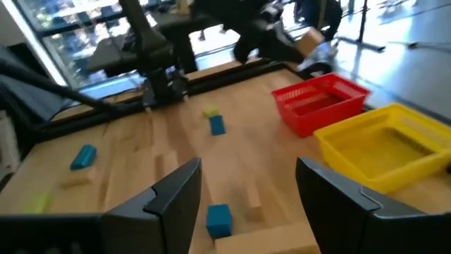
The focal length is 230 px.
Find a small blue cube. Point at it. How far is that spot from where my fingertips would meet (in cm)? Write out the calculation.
Where the fingertips would meet: pixel (251, 167), depth ≈ 10.9 cm
Small blue cube: pixel (216, 123), depth ≈ 48.7 cm
Ahead = object depth - fingertip depth = 48.7 - 10.9 = 37.8 cm
Right of the fingertips ≈ -3.7 cm
Down from the fingertips ≈ -2.9 cm
Total distance = sqrt(ahead^2 + right^2 + down^2) = sqrt(37.8^2 + (-3.7)^2 + (-2.9)^2) = 38.1 cm
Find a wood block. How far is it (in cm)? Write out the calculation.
Location: (80, 176)
Edge pixels: (61, 180), (95, 173)
Size in the image = sqrt((95 - 61)^2 + (180 - 173)^2) = 35 px
True size ≈ 6.6 cm
Distance = focal length * true size / size in the image = 230 * 6.6 / 35 = 43.4 cm
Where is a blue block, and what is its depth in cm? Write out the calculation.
Location: (218, 214)
Edge pixels: (206, 221), (231, 221)
Size in the image = 231 - 206 = 25 px
True size ≈ 3.1 cm
Distance = focal length * true size / size in the image = 230 * 3.1 / 25 = 28.5 cm
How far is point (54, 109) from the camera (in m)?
0.721
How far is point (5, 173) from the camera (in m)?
0.509
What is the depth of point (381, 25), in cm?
349.2
